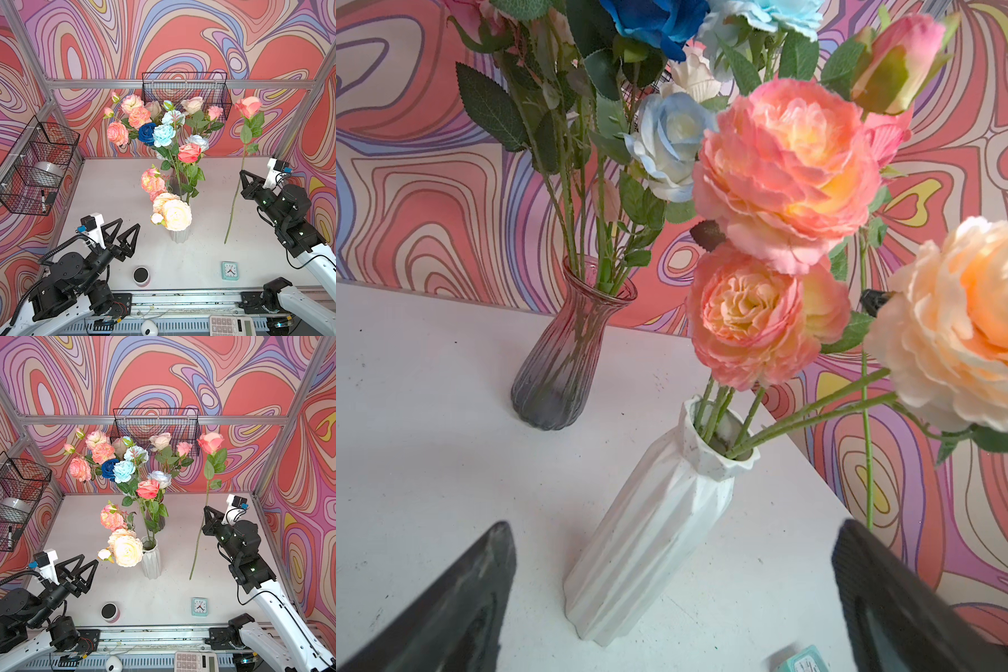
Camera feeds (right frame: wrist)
Query: the depth at the white ribbed vase at x=658, y=541? Report lengths in mm.
Result: approx. 299 mm
Query: Lateral offset, tool tip to the white ribbed vase at x=658, y=541? Report lengths in mm.
Result: left: 11 mm
